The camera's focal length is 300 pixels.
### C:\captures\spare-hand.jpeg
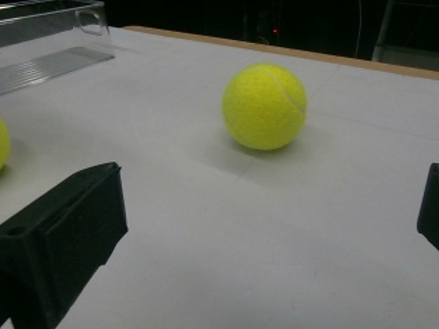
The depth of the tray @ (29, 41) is 36.1 centimetres.
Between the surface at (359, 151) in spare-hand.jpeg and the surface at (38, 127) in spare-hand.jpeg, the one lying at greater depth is the surface at (38, 127) in spare-hand.jpeg.
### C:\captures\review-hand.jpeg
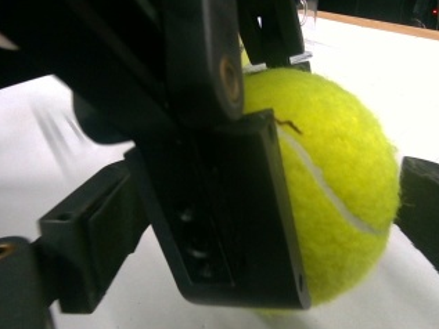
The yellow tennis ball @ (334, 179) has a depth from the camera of 6.0 centimetres.
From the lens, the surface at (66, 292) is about 7.4 centimetres away.
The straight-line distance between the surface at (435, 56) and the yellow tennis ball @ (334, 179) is 34.1 centimetres.
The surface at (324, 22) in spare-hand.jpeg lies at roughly 147.3 centimetres from the camera.
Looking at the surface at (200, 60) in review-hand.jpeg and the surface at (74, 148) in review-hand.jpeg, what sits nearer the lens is the surface at (200, 60) in review-hand.jpeg.
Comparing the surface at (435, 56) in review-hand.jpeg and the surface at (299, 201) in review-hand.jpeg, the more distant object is the surface at (435, 56) in review-hand.jpeg.
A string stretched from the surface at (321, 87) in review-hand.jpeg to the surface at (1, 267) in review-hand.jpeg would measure 7.9 centimetres.
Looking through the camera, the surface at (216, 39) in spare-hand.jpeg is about 53.3 centimetres away.
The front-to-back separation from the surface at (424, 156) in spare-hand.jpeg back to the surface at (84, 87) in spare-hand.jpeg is 13.9 centimetres.
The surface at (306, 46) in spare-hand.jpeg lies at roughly 159.9 centimetres from the camera.
